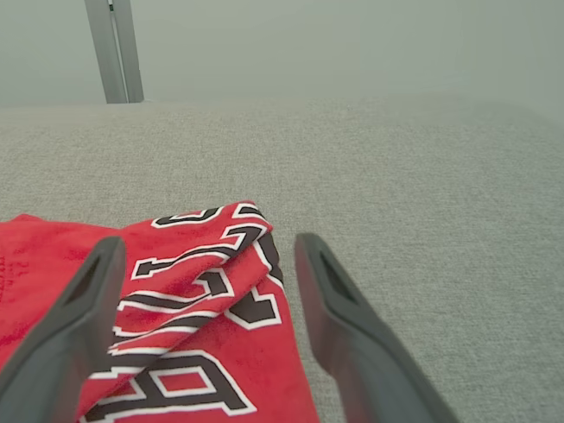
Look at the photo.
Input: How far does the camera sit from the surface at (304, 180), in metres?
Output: 0.322 metres
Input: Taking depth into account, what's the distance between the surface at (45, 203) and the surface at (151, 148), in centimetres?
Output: 10.4 centimetres
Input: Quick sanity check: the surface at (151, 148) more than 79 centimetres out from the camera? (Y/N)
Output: N
